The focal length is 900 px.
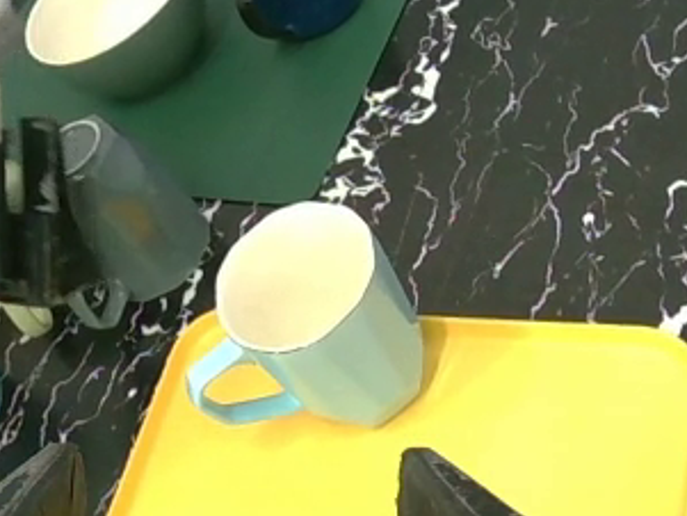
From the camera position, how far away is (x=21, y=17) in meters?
0.92

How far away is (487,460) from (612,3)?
32.2 centimetres

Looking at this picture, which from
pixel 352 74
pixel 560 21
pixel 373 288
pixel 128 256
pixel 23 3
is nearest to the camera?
pixel 373 288

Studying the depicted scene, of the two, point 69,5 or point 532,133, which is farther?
point 69,5

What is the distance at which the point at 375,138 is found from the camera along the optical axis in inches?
24.33

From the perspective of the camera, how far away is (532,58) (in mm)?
607

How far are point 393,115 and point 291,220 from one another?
0.21 metres

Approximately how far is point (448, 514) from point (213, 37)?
0.69 metres

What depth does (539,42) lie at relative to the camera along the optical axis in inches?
24.12

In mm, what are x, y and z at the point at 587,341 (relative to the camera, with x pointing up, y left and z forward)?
(-43, -123, 469)

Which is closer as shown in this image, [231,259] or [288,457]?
[231,259]

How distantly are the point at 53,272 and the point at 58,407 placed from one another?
155mm

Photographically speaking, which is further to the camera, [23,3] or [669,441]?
[23,3]

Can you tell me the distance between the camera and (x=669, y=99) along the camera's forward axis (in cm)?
54.7

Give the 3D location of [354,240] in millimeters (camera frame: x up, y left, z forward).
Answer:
(7, -4, 417)

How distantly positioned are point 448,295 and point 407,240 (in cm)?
5.1

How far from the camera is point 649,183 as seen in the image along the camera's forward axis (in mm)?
517

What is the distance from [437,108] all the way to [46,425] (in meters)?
0.34

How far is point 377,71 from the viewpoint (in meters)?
0.66

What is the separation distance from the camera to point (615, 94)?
1.849 feet

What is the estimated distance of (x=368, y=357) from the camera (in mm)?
421

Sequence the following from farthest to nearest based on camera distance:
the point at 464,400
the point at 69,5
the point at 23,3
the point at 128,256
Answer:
the point at 23,3 → the point at 69,5 → the point at 128,256 → the point at 464,400

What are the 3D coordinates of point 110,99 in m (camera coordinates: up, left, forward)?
(0.133, 0.197, 0.752)
